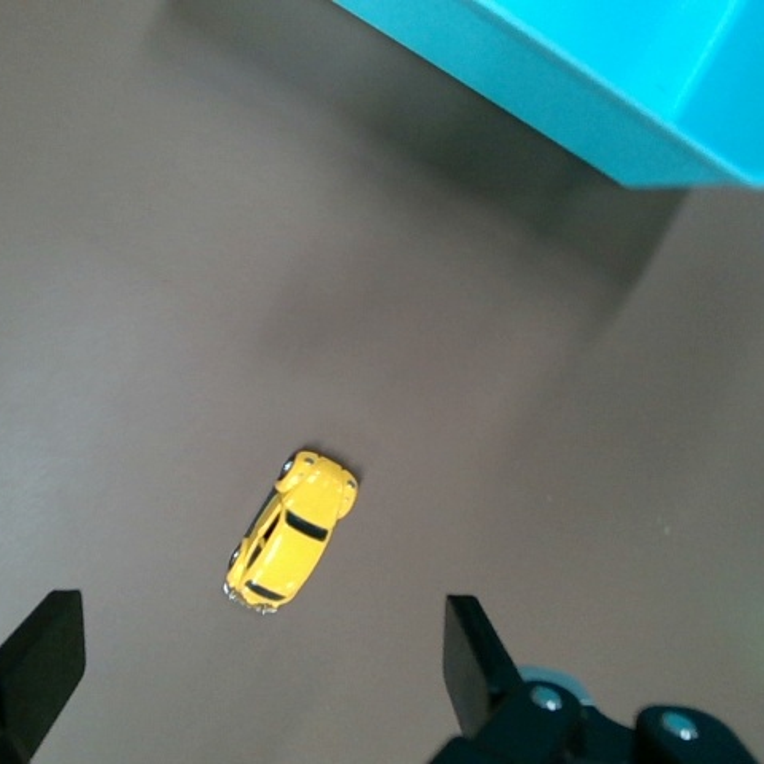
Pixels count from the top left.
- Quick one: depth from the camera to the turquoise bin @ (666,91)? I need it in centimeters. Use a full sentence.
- The turquoise bin sits 37.9 centimeters from the camera.
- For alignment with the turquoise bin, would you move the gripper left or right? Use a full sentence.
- Aligning the TCP with the turquoise bin requires a shift to the right.
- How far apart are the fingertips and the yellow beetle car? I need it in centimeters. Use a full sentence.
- The gap between the jaw tips and the yellow beetle car is about 21.4 centimeters.
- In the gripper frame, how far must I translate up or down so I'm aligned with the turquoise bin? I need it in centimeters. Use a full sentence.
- For the arm to point straight at the turquoise bin, its up/down shift in the gripper's own frame is 21.5 centimeters up.
